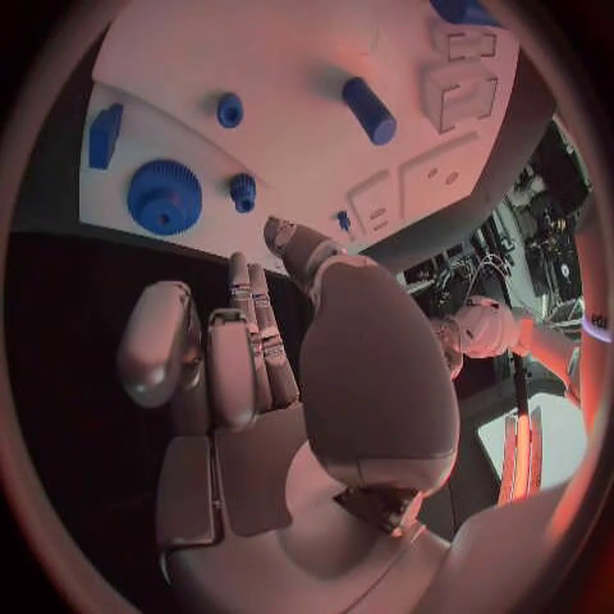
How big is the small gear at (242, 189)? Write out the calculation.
True size ≈ 2.5 cm
Edges: (242, 174), (242, 212)
Apparent size = 212 − 174 = 38 px
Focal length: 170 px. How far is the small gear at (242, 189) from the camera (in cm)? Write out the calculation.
Distance from the camera = focal length × true size / apparent size = 170 × 2.5 / 38 = 11.2 cm
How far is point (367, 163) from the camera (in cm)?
13.6
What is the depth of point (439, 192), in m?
0.188
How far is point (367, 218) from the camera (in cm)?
21.5
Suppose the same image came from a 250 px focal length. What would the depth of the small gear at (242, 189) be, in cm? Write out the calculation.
Distance from the camera = focal length × true size / apparent size = 250 × 2.5 / 38 = 16.4 cm
